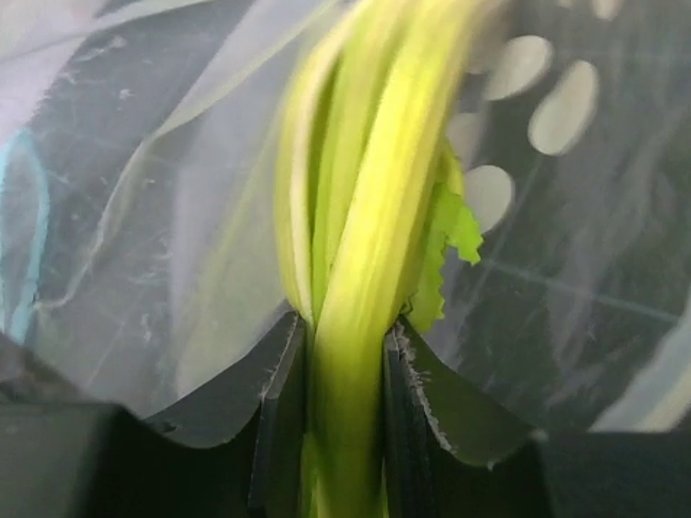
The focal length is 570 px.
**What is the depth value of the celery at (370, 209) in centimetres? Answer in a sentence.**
Looking through the camera, the celery at (370, 209) is about 12.3 cm away.

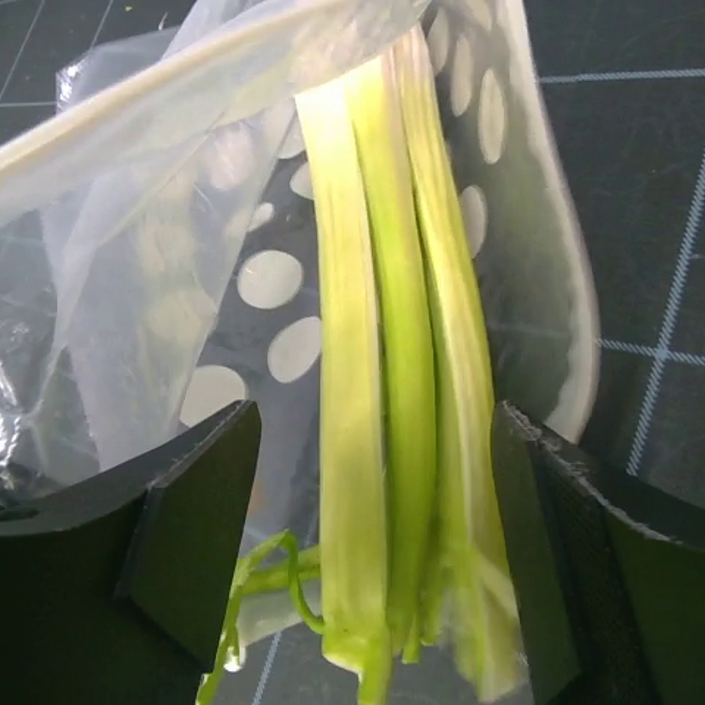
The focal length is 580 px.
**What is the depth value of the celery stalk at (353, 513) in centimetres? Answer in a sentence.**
Looking through the camera, the celery stalk at (353, 513) is about 14.9 cm away.

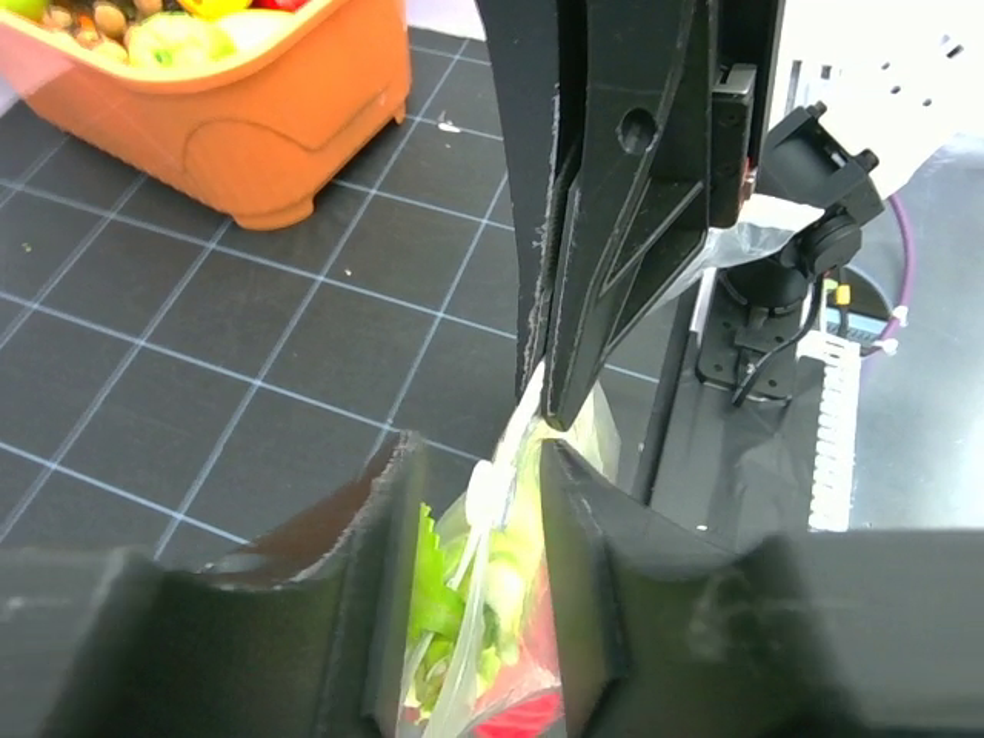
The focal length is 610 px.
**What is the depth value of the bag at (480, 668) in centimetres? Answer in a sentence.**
Looking through the camera, the bag is about 15.2 cm away.

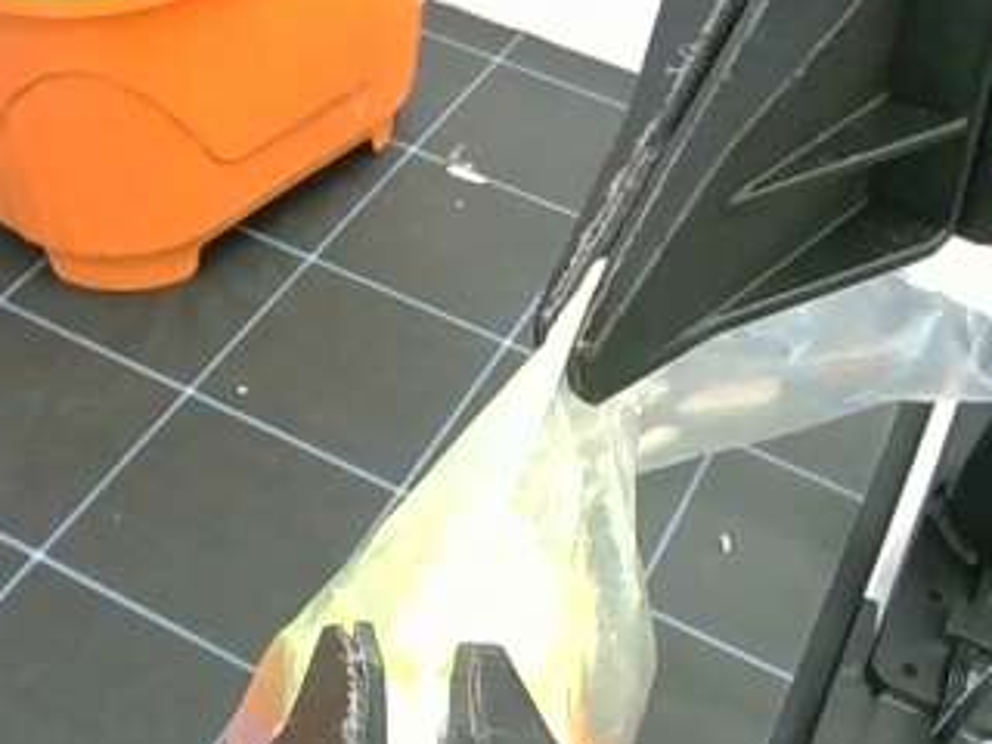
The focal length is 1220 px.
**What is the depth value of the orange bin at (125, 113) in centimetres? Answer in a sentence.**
Looking through the camera, the orange bin is about 48.3 cm away.

